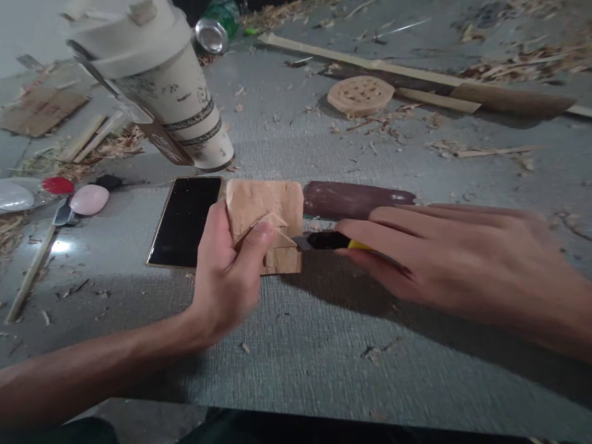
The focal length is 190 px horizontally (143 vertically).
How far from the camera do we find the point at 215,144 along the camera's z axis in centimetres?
22.3

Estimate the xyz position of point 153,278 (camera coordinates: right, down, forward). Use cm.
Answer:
(-17.5, 9.3, 21.1)

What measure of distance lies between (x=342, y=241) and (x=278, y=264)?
0.06 m

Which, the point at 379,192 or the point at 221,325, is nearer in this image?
the point at 221,325

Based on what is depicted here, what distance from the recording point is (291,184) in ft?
0.57

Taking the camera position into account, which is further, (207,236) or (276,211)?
(276,211)

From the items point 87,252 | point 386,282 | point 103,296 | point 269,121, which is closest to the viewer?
point 386,282

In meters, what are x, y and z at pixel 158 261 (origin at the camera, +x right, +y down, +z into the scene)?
(-0.167, 0.064, 0.210)

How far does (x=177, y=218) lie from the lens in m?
0.23

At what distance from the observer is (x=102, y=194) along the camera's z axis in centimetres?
23.6

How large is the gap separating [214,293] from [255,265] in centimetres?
4.1

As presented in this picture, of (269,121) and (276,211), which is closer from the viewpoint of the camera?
(276,211)

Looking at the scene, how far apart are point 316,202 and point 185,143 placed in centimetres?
17.1

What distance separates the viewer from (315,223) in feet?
0.78

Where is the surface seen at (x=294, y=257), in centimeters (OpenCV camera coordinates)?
(-0.3, 4.5, 18.9)

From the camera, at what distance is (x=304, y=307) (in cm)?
20.5

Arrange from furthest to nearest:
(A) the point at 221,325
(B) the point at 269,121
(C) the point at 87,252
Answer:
(B) the point at 269,121, (C) the point at 87,252, (A) the point at 221,325

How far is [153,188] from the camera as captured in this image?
258 mm

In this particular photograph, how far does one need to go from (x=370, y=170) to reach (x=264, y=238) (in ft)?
0.63

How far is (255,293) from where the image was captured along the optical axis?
0.15 m

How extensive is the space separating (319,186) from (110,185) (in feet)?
1.05

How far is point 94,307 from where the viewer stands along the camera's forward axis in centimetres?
19.6

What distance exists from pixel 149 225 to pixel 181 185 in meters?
0.09
